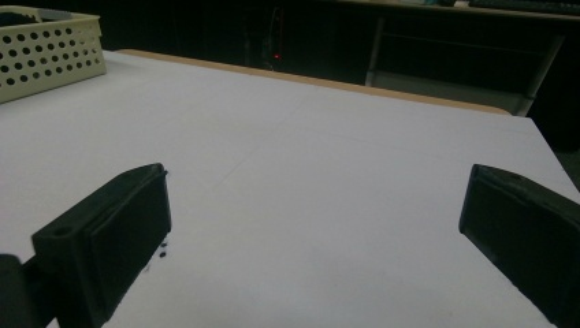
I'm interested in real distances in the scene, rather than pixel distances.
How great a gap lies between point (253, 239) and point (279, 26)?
6.267 ft

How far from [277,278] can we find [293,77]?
430 mm

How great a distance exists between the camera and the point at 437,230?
20.8 cm

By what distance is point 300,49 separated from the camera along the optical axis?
1.79m

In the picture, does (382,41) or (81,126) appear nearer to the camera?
(81,126)

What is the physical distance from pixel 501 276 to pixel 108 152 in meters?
0.32

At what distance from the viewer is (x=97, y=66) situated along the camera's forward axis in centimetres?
45.5

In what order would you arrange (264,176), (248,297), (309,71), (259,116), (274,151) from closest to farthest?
(248,297), (264,176), (274,151), (259,116), (309,71)

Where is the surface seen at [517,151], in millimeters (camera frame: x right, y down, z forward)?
(240, -13, 310)

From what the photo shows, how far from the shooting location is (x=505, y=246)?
3.07 inches

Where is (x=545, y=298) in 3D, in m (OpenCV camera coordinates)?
(0.059, 0.031, 0.068)

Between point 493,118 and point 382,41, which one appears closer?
point 493,118

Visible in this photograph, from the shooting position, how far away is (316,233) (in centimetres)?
20.1

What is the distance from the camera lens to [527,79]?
4.494 ft

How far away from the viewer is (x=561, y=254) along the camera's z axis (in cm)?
6.4

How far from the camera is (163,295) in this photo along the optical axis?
158 millimetres

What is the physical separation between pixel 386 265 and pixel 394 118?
0.762 ft

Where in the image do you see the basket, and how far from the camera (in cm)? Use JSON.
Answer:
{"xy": [47, 52], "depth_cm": 38.8}
